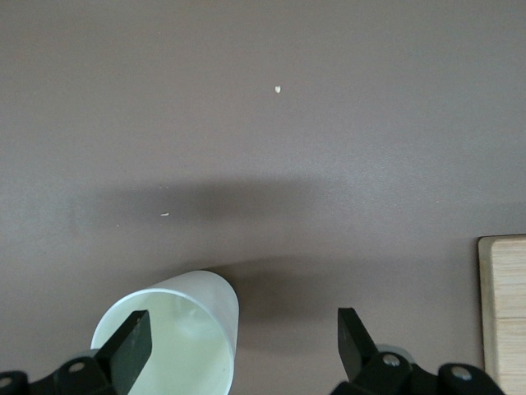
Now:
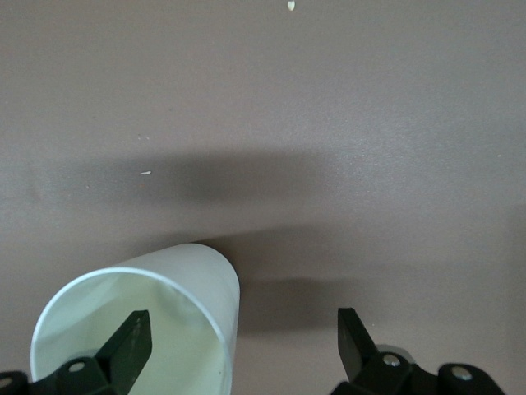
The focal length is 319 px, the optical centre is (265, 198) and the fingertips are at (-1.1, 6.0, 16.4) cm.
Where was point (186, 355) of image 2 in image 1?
[197, 358]
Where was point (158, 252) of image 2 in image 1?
[174, 277]
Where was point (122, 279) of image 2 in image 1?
[148, 299]
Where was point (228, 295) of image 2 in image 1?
[229, 306]
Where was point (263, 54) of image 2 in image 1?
[257, 123]
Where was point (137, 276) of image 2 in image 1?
[158, 296]
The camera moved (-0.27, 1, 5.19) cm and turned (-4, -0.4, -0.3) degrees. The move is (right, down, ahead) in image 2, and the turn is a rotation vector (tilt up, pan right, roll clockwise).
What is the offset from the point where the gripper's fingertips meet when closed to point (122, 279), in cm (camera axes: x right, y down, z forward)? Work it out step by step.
In image 1: (148, 299)
Lens distortion: small
With the camera's turn undone = (148, 299) rotated by (4, 0.4, 0.3) degrees = (152, 274)
Parallax in x = 152 - 122 = 30 px
Pixels from centre = 152 - 265 = -113 px
Depth = (focal length * move right - pixels from centre * move ahead) / parallax = (319 * (-0.27) - (-113) * 5.19) / 30 = (-86.13 - (-586.47)) / 30 = 500.34 / 30 = 16.7 cm
Right of the camera = (x - centre x) * depth / focal length = (122 - 265) * 16.7 / 319 = -7.5 cm
Down from the camera = (y - centre y) * depth / focal length = (279 - 198) * 16.7 / 319 = 4.2 cm
From the fingertips = (right, down, depth) - fingertips = (-7.5, 4.2, 16.7) - (-1.1, 6.0, 16.4) = (-6.4, -1.8, 0.3) cm
Would closing now pinch that exact spot? no
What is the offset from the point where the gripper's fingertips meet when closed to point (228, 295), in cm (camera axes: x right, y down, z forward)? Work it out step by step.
In image 1: (229, 306)
Lens distortion: small, but there's too little parallax to triangulate reliably
Depth ~ 14.8 cm
Right of the camera = (x - centre x) * depth / focal length = (228 - 265) * 14.8 / 319 = -1.7 cm
Down from the camera = (y - centre y) * depth / focal length = (295 - 198) * 14.8 / 319 = 4.5 cm
From the fingertips = (right, down, depth) - fingertips = (-1.7, 4.5, 14.8) - (-1.1, 6.0, 16.4) = (-0.6, -1.5, -1.6) cm
Would closing now pinch that exact spot? maybe
